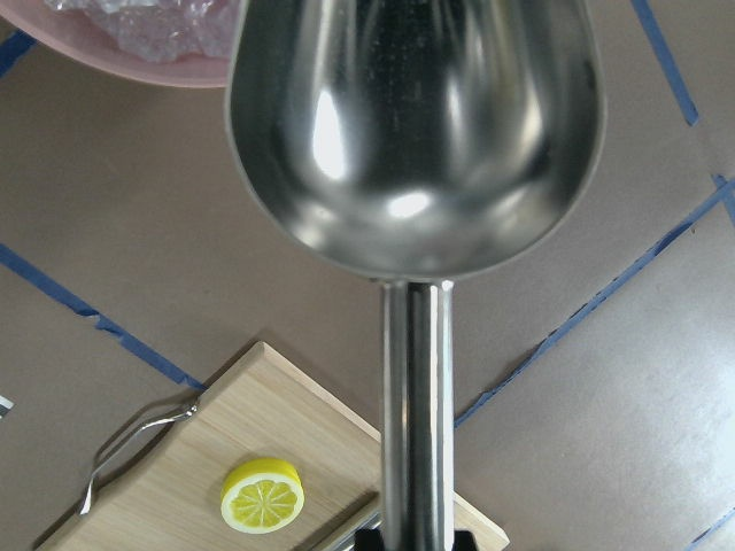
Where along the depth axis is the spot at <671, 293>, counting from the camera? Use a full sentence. Relative to the camera, the spot at <671, 293> sits at a depth of 0.457m.
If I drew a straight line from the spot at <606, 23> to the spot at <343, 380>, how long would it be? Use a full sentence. The spot at <343, 380> lies at a distance from the spot at <606, 23> of about 0.307m.
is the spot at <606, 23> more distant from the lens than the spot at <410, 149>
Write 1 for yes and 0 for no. 1
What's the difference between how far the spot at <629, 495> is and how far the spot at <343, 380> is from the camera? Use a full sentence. The spot at <629, 495> is farther from the camera than the spot at <343, 380> by 0.152m.
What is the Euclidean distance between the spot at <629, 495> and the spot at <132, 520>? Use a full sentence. Going straight from the spot at <629, 495> to the spot at <132, 520> covers 0.479m.
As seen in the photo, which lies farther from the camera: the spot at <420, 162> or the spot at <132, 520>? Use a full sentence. As for the spot at <420, 162> and the spot at <132, 520>, the farther away is the spot at <132, 520>.
